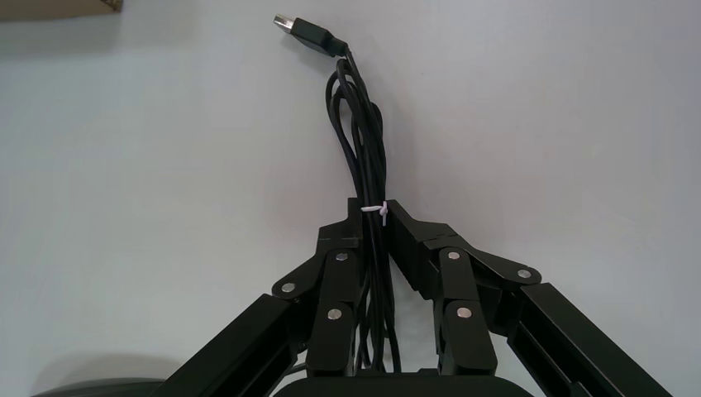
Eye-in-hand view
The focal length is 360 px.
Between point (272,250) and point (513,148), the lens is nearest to point (513,148).
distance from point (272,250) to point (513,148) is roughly 12.3 centimetres
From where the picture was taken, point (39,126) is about 20.9 centimetres away.
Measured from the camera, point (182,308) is 19.3 centimetres away.
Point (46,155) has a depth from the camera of 20.8 centimetres.
